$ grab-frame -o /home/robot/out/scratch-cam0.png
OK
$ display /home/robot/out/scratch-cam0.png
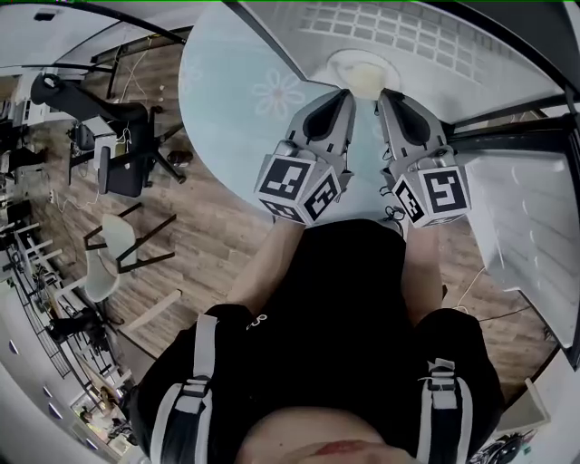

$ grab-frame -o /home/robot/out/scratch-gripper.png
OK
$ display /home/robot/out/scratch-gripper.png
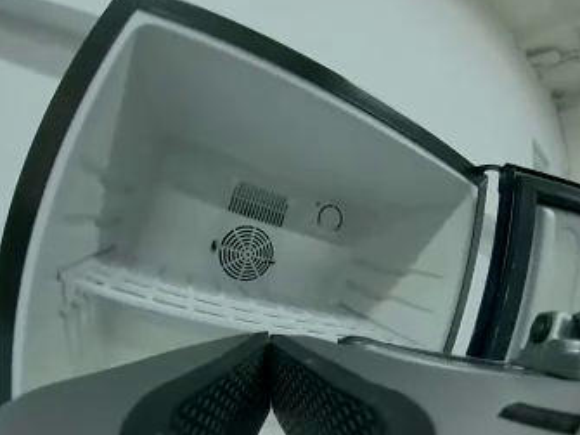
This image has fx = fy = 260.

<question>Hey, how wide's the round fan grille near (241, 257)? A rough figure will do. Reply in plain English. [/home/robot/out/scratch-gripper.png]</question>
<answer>Looks like 8 cm.</answer>
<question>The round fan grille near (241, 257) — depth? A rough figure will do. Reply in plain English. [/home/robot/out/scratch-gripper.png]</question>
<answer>About 36 cm from the camera.</answer>
